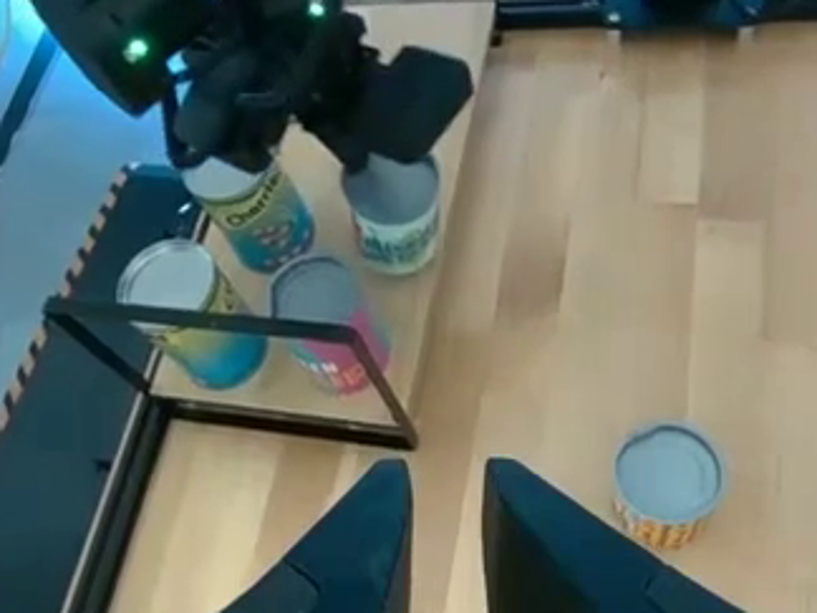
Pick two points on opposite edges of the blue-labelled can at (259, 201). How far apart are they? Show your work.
Actual size ~ 5.9 cm
Opposite edges: (223, 228), (290, 179)
Size in the image = sqrt((290 - 223)**2 + (228 - 179)**2) = 83 px
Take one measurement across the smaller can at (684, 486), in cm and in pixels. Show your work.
Actual size ~ 6.1 cm
Opposite edges: (619, 486), (724, 486)
Size in the image = 724 - 619 = 105 px
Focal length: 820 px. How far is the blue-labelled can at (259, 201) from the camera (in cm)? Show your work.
Depth = focal length * actual size / size in the image = 820 * 5.9 / 83 = 58.3 cm
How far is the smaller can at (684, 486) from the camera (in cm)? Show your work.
Depth = focal length * actual size / size in the image = 820 * 6.1 / 105 = 47.6 cm
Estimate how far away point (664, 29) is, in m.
0.691
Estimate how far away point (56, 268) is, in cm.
195.4
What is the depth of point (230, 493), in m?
0.609
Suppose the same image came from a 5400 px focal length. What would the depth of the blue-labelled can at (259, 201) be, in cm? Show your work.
Depth = focal length * actual size / size in the image = 5400 * 5.9 / 83 = 383.9 cm
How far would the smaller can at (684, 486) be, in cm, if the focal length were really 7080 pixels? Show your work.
Depth = focal length * actual size / size in the image = 7080 * 6.1 / 105 = 411.3 cm
